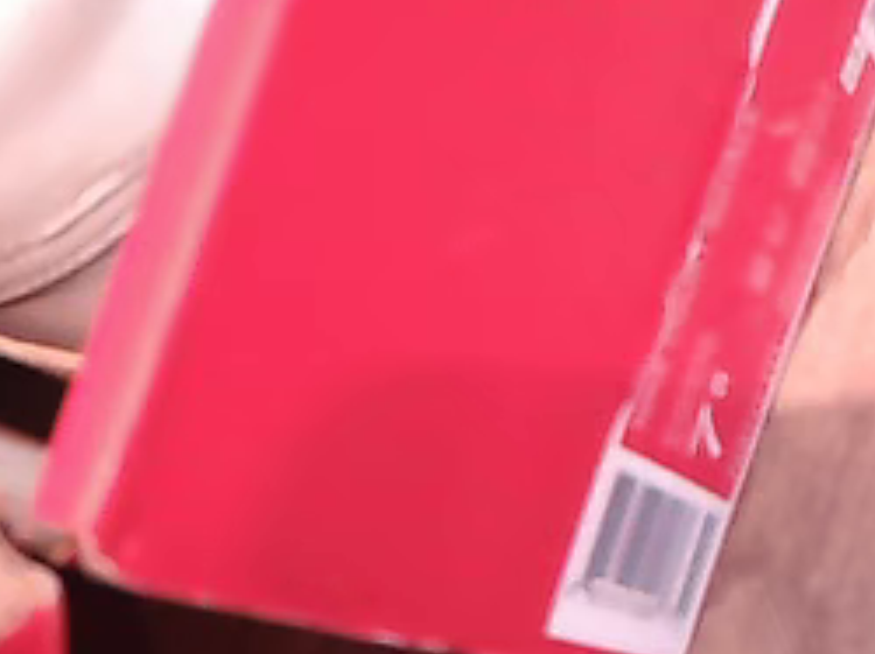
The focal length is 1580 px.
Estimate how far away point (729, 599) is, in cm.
18.8
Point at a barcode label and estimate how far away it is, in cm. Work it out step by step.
Pixel: (649, 533)
Opposite edges: (612, 649), (671, 473)
Size in pixels = sqrt((671 - 612)^2 + (649 - 473)^2) = 186 px
Real size ≈ 1.9 cm
Depth = focal length * real size / size in pixels = 1580 * 1.9 / 186 = 16.1 cm
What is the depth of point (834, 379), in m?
0.186
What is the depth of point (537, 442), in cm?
13.3
